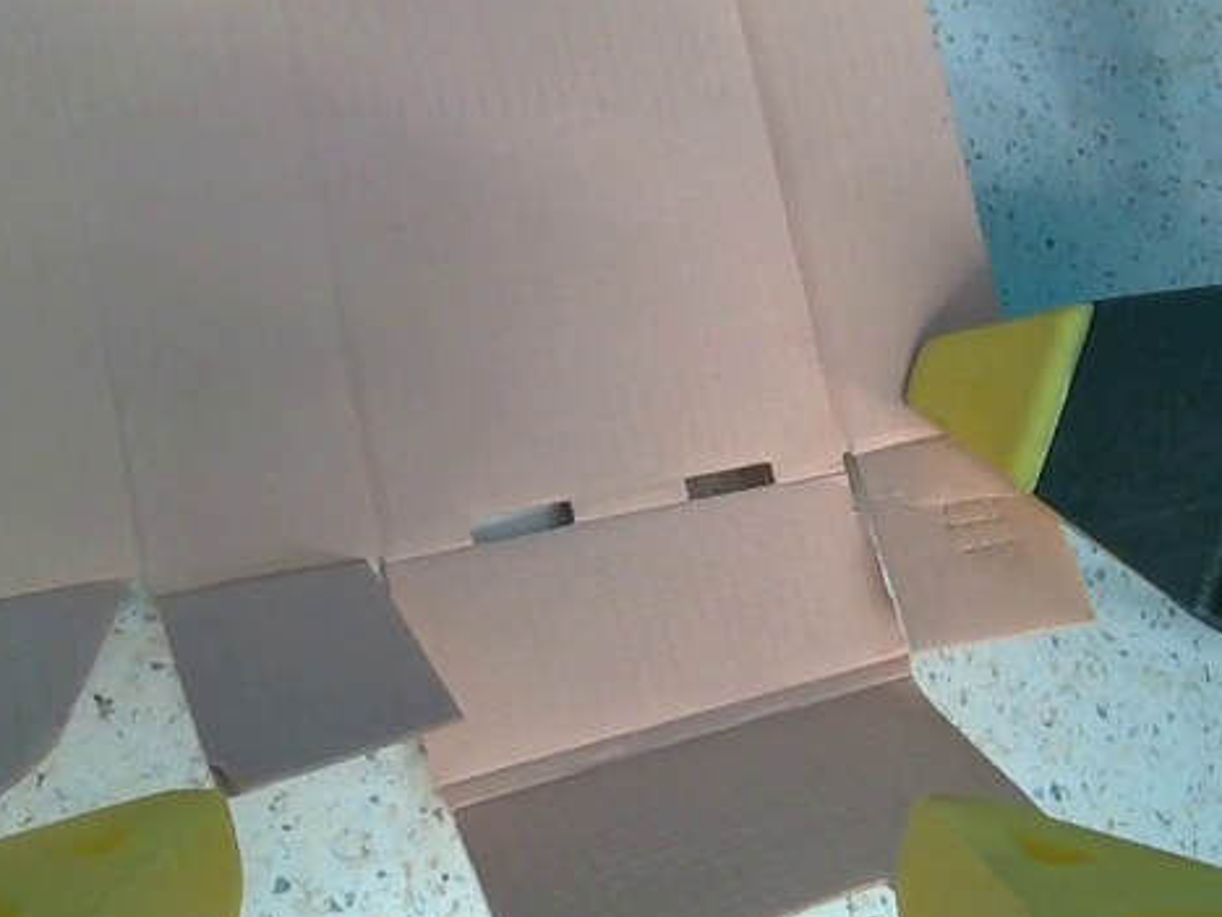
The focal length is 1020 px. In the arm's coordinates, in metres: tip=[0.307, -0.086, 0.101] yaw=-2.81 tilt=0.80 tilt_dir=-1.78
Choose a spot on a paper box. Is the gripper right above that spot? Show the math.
Paper box: pixel (398, 212)
Spot straight below the gripper: (323, 761)
Gap right in the image ≈ 0.010 m
Gap up in the image ≈ 0.101 m
Image right, in the arm's axes = (cos(yaw), sin(yaw)) = (cos(-2.81), sin(-2.81)) = (-0.946, -0.326)
Image up, in the arm's axes = (-sin(yaw), cos(yaw)) = (0.326, -0.946)
Move = gap right × image right + gap up × image up = 0.010 × (-0.946, -0.326) + 0.101 × (0.326, -0.946) = (0.023, -0.099) m
Target = tip + move = (0.307, -0.086) + (0.023, -0.099) = (0.330, -0.185) m
Length of the move = √(0.023² + (-0.099)²) = 0.102 m
Lined up (within 0.02 m)? 0.102 ≥ 0.02, so no
